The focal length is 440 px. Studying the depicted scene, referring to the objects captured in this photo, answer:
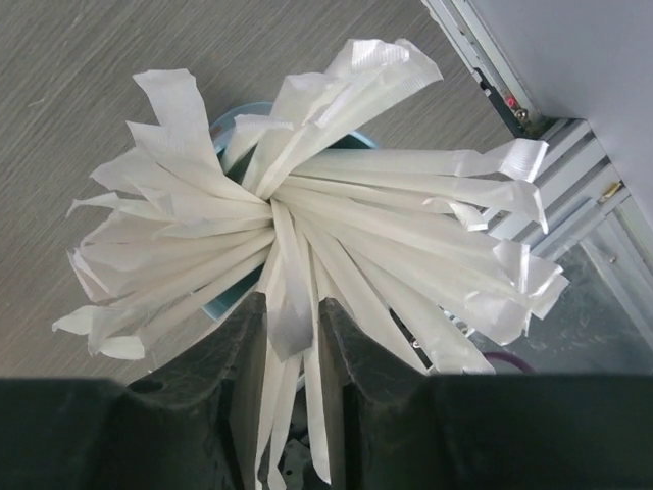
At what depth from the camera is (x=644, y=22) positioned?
262 millimetres

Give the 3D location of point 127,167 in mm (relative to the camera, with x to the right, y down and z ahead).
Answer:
(-60, -23, 129)

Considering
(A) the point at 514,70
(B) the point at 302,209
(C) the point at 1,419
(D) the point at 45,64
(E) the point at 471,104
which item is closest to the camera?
(C) the point at 1,419

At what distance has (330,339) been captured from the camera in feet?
0.364

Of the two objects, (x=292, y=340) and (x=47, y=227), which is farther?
(x=47, y=227)

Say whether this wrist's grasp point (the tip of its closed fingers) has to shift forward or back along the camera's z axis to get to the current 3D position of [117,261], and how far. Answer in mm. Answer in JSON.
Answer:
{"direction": "back", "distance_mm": 18}

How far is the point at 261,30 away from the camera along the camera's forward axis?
0.299 meters

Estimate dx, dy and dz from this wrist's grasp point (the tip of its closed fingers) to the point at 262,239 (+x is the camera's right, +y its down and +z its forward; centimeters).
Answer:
(-1.1, -2.2, 1.2)

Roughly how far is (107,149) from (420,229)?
24.5cm

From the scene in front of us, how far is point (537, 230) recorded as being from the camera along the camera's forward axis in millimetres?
402

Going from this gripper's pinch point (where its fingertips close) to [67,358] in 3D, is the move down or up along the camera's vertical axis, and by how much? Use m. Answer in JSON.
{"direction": "down", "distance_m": 0.073}

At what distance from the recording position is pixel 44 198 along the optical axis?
0.302 m

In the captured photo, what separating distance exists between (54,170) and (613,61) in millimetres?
386

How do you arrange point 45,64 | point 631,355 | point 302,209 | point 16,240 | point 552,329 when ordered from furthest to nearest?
1. point 631,355
2. point 552,329
3. point 16,240
4. point 45,64
5. point 302,209

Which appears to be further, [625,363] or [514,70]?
[625,363]

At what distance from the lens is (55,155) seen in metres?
0.295

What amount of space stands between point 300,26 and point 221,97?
0.073m

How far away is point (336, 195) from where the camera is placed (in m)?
0.166

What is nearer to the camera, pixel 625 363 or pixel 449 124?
pixel 449 124

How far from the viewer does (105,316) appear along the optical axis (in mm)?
120

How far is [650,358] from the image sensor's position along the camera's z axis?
483 millimetres

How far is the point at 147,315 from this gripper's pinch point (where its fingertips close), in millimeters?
46

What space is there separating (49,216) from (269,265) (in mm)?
234

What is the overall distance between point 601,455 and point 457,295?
12.5 cm

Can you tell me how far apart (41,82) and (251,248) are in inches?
8.98

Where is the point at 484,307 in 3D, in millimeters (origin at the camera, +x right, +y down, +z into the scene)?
(53, 21, 151)

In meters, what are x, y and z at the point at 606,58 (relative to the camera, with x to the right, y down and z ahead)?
(0.186, -0.124, 0.305)
